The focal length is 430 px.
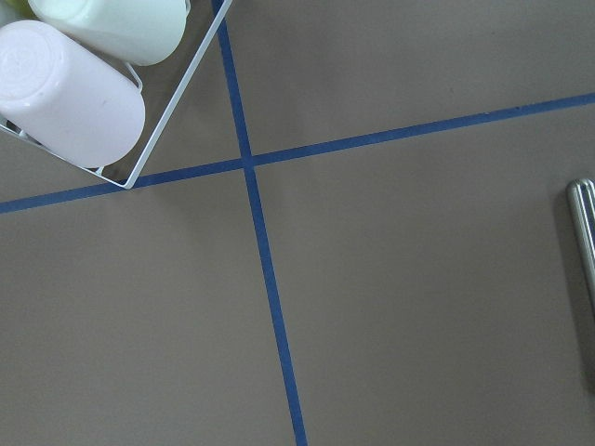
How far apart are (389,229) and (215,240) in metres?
0.16

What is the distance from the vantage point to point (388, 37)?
41.6cm

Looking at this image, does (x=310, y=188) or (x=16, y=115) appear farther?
(x=310, y=188)

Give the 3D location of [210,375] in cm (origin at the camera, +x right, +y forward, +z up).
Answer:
(-7.8, 38.8, -13.5)

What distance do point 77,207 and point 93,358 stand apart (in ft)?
0.45

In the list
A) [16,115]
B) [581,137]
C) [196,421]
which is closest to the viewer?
[16,115]

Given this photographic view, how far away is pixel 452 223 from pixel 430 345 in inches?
4.51

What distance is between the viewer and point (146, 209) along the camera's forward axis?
15.58 inches

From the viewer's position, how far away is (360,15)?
417mm

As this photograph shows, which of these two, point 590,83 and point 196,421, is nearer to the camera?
point 196,421

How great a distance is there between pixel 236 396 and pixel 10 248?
0.24 m

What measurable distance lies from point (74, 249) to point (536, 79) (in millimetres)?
464

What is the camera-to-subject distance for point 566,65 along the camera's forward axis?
42.0 centimetres

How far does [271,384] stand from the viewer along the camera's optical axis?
0.39m

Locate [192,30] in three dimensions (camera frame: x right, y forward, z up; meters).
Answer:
(-0.099, 0.407, 0.184)

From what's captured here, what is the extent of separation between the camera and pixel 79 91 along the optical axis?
0.25 metres

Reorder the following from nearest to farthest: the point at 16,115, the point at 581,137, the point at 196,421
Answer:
the point at 16,115
the point at 196,421
the point at 581,137

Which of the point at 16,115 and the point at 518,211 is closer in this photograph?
the point at 16,115

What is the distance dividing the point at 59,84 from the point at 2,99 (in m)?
0.03

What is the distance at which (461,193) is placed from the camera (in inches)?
16.05

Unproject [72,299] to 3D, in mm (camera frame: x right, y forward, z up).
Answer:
(-202, 387, -67)

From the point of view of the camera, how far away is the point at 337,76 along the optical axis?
411 millimetres

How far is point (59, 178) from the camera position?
1.293 feet
